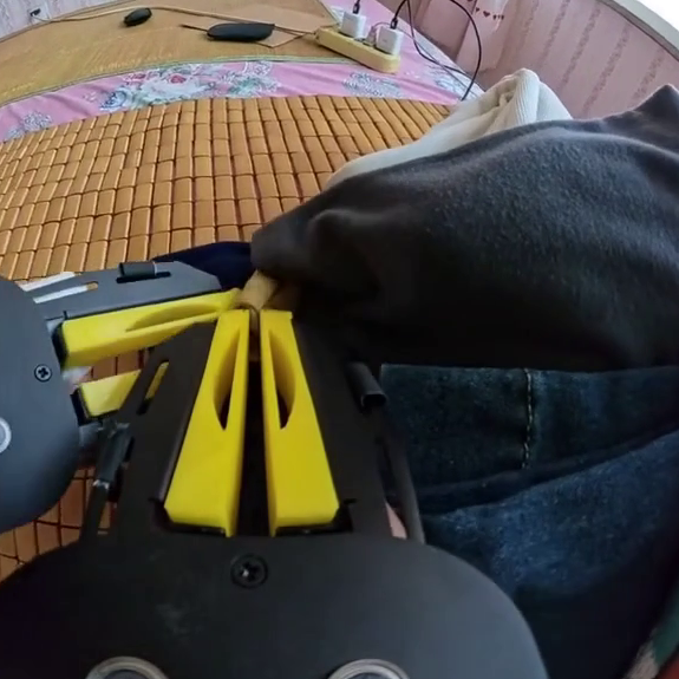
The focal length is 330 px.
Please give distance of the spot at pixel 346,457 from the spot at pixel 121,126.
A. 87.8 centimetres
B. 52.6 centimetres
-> B
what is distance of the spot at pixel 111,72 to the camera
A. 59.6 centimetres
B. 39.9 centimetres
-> B
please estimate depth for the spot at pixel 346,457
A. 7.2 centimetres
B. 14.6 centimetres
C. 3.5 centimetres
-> A
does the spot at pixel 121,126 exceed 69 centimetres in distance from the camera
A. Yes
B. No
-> B
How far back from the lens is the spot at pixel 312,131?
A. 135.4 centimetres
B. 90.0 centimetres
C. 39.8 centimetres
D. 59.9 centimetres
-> C
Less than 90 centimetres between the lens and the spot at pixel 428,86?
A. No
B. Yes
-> B
